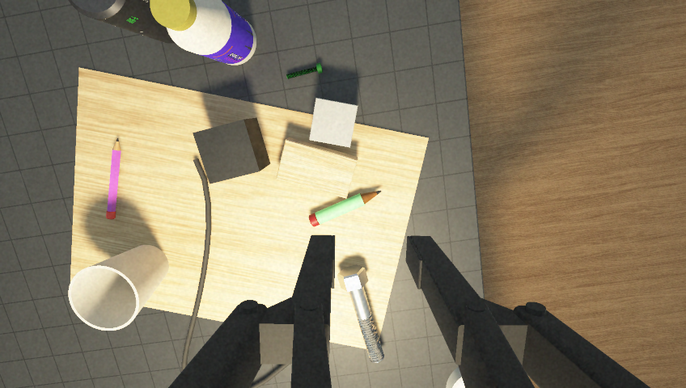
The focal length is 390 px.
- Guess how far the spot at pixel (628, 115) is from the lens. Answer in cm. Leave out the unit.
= 124.5
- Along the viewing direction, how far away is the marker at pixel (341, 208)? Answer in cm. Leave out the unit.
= 46.1
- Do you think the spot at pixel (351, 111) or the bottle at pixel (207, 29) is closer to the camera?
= bottle at pixel (207, 29)
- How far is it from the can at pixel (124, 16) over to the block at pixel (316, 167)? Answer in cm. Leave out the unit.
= 22.5
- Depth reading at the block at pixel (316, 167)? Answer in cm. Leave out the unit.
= 43.9
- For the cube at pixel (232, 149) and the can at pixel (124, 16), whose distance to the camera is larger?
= cube
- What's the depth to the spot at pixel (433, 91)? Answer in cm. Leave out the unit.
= 44.6
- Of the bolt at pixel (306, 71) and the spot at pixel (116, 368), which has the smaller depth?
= bolt at pixel (306, 71)
